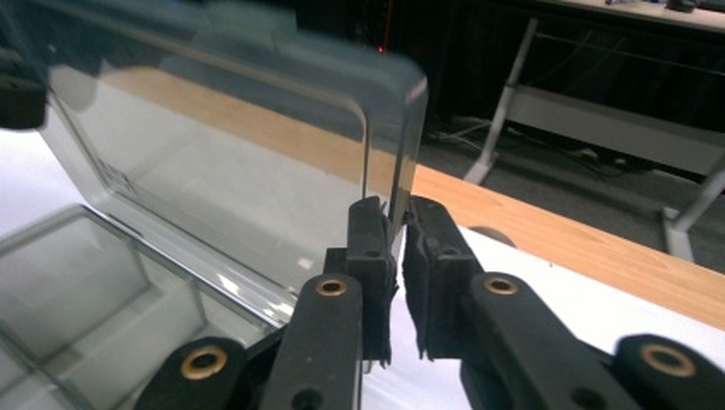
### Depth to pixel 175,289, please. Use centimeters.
Approximately 17.8 cm

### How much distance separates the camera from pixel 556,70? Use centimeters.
Approximately 142.8 cm

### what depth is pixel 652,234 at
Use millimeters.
Approximately 1440 mm

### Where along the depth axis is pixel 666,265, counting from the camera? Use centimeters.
Approximately 32.1 cm

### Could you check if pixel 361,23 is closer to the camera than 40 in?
Nope

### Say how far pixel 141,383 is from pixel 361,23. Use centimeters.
Approximately 183.8 cm

